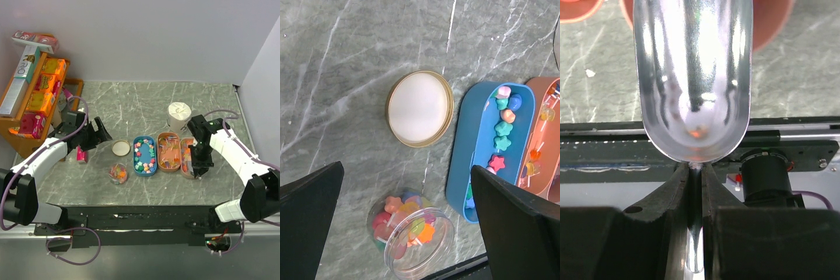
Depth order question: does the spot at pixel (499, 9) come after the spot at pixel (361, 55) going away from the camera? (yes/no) yes
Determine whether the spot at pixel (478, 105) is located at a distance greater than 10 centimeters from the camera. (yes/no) yes
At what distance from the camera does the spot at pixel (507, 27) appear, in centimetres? Roughly 30 centimeters.
